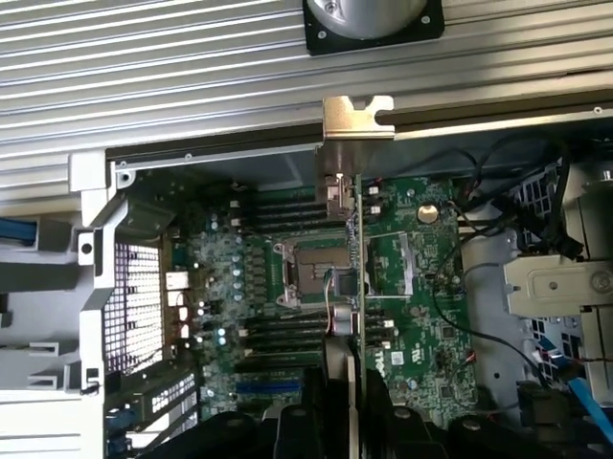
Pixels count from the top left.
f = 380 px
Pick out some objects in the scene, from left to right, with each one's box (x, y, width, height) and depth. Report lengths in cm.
- black cable: [395, 147, 83, 28], 31.3 cm
- black cable: [432, 219, 117, 169], 35.0 cm
- black cable: [448, 359, 71, 57], 37.0 cm
- black cable: [462, 154, 92, 58], 36.0 cm
- black cable: [465, 131, 107, 108], 28.5 cm

